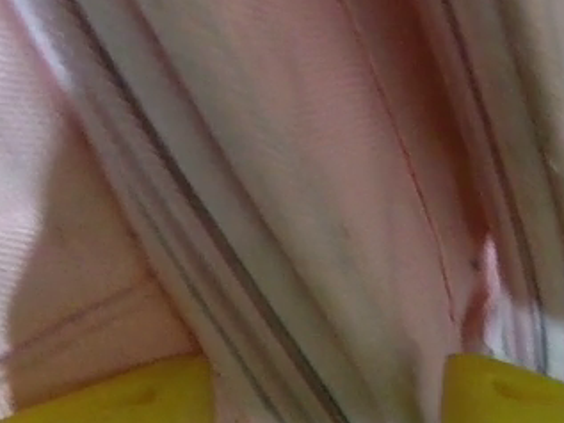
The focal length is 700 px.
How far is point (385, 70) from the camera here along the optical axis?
0.081 meters

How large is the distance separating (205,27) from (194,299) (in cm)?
3.0

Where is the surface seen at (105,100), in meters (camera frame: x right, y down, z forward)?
(-0.016, -0.010, 0.062)

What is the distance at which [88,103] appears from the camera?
6.3 cm

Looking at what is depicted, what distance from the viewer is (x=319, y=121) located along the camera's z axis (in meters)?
0.073

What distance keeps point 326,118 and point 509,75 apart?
0.071 ft

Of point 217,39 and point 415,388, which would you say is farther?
point 415,388

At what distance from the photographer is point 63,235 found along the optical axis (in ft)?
0.234

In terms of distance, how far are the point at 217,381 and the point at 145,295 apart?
17 mm

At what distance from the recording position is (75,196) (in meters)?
0.069

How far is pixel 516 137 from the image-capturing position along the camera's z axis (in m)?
0.081

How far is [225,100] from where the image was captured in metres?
0.063

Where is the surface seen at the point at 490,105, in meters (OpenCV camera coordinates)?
(0.024, -0.012, 0.079)

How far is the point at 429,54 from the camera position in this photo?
8.1cm

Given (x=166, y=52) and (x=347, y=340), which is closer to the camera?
(x=166, y=52)

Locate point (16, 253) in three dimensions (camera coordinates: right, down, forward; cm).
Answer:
(-2.6, 0.4, 7.1)

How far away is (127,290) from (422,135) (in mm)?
40

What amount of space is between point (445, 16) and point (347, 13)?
0.035 feet

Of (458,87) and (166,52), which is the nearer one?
(166,52)

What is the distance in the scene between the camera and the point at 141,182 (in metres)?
0.067
